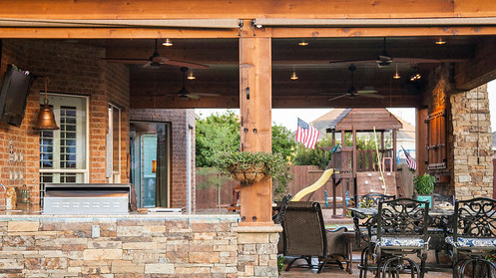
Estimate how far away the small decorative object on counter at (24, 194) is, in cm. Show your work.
Opposite edges: (24, 184), (24, 205)
Physical size ≈ 26.8 cm
Apparent size = 205 − 184 = 21 px
Focal length ≈ 590 px
Distance = focal length × physical size ÷ apparent size = 590 × 26.8 ÷ 21 = 753.0 cm
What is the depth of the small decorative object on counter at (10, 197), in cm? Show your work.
Opposite edges: (10, 187), (11, 209)
Physical size ≈ 28.0 cm
Apparent size = √((11 − 10)² + (209 − 187)²) = 22 px
Distance = focal length × physical size ÷ apparent size = 590 × 28.0 ÷ 22 = 750.9 cm
